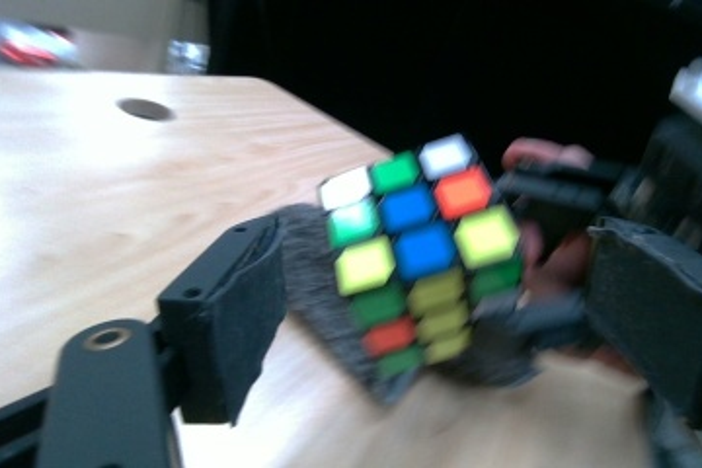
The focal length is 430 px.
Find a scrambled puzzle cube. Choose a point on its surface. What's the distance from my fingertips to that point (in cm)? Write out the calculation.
Where the fingertips would meet: at (431, 241), depth: about 11.2 cm
Scrambled puzzle cube: at (424, 236), depth: about 13.4 cm
Forward = object depth - fingertip depth = 13.4 - 11.2 = 2.2 cm
Right of the fingertips: about 0.0 cm
Down from the fingertips: about -0.1 cm
Total distance = sqrt(forward^2 + right^2 + down^2) = sqrt(2.2^2 + 0.0^2 + (-0.1)^2) = 2.2 cm
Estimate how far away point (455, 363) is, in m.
0.279
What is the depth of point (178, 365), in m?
0.069
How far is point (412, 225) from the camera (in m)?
0.138
